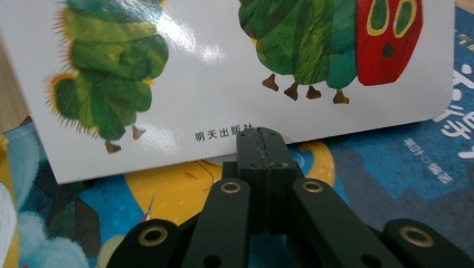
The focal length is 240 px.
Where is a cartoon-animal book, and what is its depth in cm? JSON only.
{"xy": [150, 75], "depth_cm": 10.3}
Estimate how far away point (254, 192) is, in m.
0.073
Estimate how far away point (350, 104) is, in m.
0.110
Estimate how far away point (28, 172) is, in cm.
13.4
